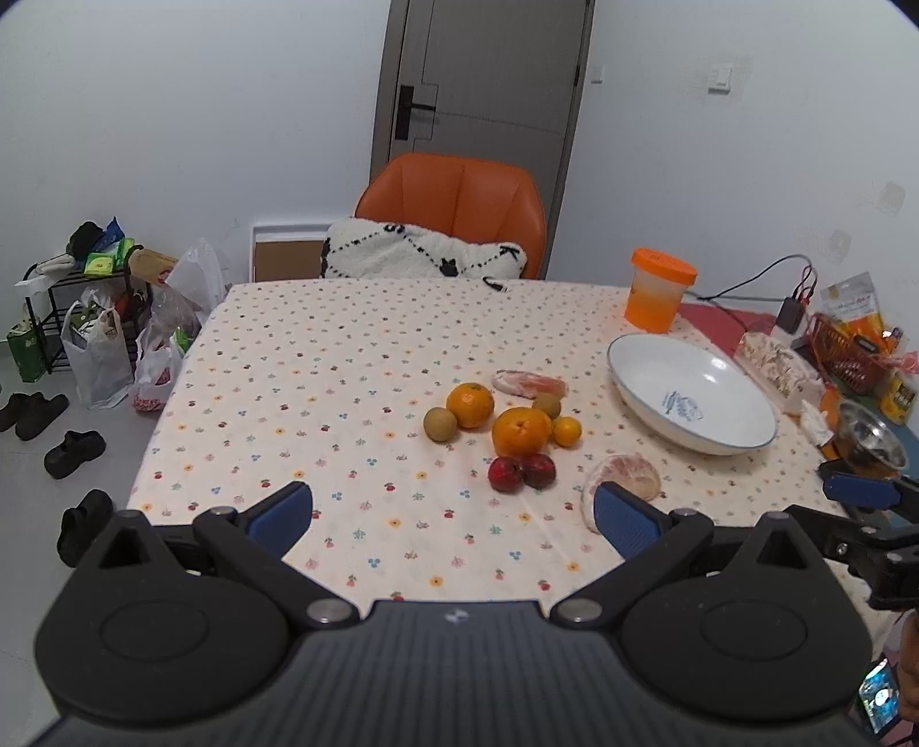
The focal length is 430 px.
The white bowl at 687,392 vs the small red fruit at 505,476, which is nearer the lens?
The small red fruit is nearer.

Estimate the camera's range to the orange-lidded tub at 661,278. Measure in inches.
It's about 21.3 in away.

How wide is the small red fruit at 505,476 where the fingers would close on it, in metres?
Looks like 0.025 m.

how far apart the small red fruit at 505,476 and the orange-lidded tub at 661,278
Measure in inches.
Just about 16.3 in.

